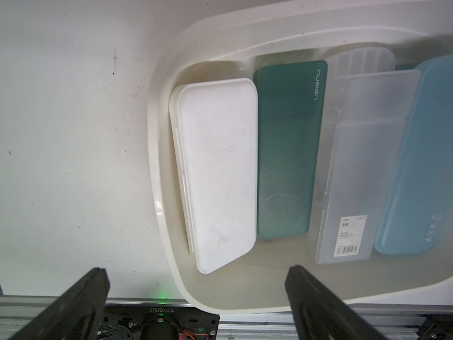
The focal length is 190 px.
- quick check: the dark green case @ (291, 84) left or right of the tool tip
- right
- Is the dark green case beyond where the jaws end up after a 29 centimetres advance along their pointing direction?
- nope
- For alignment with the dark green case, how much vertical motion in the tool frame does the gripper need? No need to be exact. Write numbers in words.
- up by seven centimetres
